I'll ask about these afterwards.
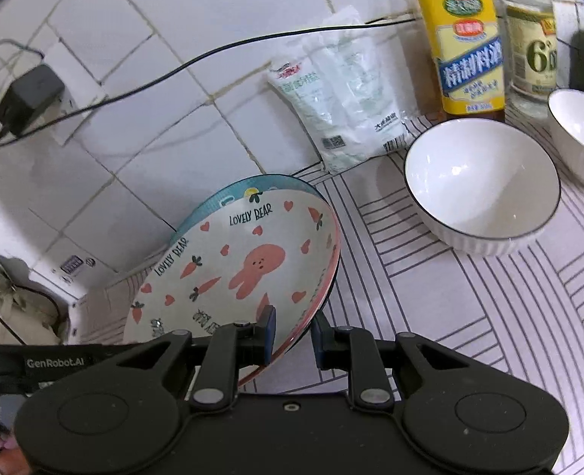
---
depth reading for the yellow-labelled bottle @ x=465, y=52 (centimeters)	17
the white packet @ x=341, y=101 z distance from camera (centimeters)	22
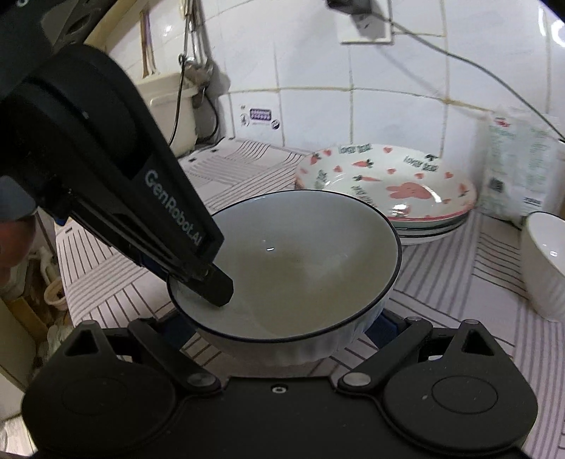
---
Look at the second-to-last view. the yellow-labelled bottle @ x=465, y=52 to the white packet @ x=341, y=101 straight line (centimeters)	13
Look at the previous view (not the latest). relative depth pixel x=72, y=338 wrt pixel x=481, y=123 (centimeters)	19
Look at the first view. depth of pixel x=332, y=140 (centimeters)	25
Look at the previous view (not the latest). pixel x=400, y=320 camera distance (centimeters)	19
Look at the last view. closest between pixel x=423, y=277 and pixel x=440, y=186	pixel x=423, y=277
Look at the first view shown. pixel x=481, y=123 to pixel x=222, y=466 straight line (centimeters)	25
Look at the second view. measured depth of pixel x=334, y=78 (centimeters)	35
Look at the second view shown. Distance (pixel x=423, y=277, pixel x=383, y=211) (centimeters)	8
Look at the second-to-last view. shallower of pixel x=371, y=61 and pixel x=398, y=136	pixel x=371, y=61
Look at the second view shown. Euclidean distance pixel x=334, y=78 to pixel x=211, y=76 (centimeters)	32
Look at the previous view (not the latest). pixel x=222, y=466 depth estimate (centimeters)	4
